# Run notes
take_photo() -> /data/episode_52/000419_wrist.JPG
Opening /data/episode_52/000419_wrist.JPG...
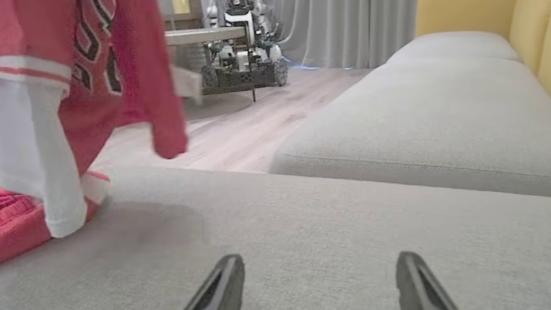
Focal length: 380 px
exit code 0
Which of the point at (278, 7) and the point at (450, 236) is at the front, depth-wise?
point at (450, 236)
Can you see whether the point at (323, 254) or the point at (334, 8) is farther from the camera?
point at (334, 8)
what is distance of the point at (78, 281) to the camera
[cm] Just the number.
31.1
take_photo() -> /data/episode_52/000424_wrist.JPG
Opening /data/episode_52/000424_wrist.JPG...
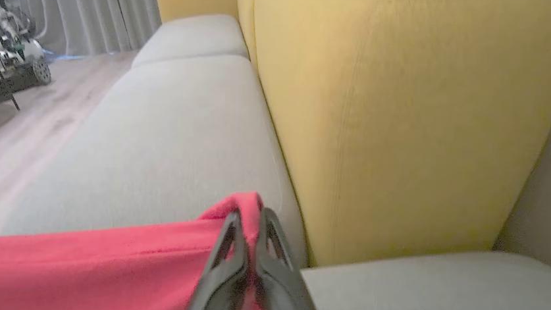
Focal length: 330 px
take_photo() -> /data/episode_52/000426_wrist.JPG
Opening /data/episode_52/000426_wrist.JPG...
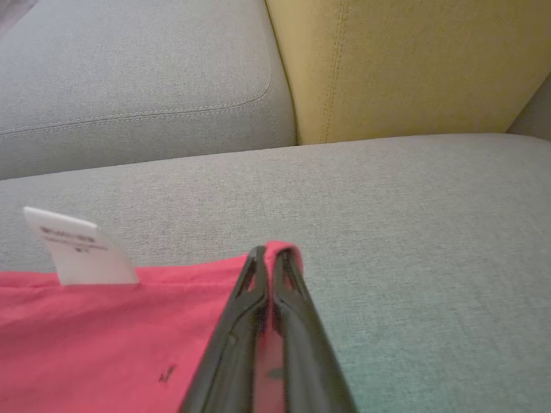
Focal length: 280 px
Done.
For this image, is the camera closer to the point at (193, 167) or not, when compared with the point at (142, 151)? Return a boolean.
True
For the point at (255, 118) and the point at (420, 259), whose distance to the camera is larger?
point at (255, 118)
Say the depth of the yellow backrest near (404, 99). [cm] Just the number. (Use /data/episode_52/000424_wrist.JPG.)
39.1
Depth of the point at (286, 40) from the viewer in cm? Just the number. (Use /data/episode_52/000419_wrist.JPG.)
410.7
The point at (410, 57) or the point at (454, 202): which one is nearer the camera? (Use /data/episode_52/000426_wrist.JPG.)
point at (454, 202)
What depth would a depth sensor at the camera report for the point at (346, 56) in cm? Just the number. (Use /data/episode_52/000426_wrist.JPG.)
31.4
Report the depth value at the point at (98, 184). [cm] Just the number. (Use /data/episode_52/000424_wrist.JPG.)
59.4
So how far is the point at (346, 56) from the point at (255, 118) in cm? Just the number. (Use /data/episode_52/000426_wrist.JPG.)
14.0
